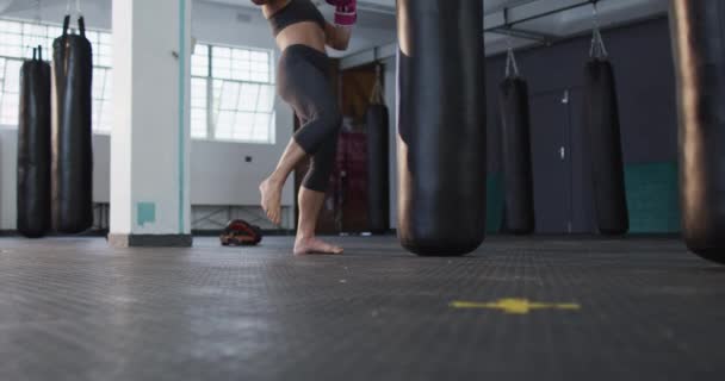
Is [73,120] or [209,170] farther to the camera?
[209,170]

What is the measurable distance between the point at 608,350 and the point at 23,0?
36.2 ft

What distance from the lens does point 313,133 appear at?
9.43 ft

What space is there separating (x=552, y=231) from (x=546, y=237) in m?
3.72

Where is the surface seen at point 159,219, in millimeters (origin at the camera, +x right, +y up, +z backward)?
(-1324, -190, -4613)

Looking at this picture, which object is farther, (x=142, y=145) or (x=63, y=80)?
(x=63, y=80)

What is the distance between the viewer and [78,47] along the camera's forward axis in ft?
18.7

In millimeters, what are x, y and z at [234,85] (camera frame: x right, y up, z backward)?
(-2127, 1751, -11758)

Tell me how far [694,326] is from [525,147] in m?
7.27

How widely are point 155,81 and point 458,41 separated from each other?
8.80 ft

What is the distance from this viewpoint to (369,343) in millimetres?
739

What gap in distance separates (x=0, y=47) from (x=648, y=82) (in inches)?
364

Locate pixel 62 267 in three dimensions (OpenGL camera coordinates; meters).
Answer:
(-0.91, -0.23, -2.15)

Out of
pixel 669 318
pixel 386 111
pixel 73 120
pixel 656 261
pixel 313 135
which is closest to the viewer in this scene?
pixel 669 318

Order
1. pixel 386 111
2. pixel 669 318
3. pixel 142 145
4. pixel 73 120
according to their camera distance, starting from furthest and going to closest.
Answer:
pixel 386 111, pixel 73 120, pixel 142 145, pixel 669 318

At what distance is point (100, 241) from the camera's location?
6473mm

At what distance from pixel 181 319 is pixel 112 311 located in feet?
0.52

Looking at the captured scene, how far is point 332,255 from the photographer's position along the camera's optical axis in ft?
9.58

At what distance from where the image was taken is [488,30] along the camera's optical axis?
945cm

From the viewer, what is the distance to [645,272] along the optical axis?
70.9 inches

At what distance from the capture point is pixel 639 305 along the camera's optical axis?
3.43ft

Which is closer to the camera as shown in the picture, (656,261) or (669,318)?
(669,318)

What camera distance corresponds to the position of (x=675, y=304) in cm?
106
